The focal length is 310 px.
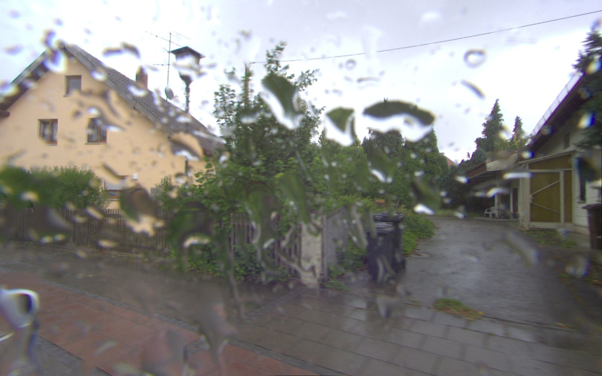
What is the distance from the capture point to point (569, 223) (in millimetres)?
10362

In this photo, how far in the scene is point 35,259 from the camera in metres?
6.70

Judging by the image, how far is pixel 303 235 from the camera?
4.93 metres

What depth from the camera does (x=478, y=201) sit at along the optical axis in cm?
2708

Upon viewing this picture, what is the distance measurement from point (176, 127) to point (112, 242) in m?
8.64

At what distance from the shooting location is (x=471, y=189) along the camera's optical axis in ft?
85.6

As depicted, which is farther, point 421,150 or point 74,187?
point 421,150

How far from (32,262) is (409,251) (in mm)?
8263

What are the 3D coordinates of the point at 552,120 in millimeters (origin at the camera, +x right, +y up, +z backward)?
(7946, 2225, -9747)

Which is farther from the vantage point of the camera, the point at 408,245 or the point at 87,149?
the point at 87,149

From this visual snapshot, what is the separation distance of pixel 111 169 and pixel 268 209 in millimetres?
12622

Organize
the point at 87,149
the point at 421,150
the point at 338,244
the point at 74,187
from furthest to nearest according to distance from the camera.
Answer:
the point at 421,150 > the point at 87,149 > the point at 74,187 > the point at 338,244

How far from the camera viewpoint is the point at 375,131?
127 feet

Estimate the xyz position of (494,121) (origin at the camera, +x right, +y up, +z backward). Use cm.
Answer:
(1973, 706, -3140)

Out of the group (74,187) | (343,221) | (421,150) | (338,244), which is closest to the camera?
(338,244)

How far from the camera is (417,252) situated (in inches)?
293

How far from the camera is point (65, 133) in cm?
1485

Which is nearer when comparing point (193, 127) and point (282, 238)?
point (282, 238)

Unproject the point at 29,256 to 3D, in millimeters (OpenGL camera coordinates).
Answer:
(-6322, -1409, -7171)

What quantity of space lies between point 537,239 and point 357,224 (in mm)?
4818

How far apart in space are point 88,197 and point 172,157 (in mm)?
5822

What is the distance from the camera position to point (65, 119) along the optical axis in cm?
1487

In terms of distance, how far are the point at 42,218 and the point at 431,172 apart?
38.0m
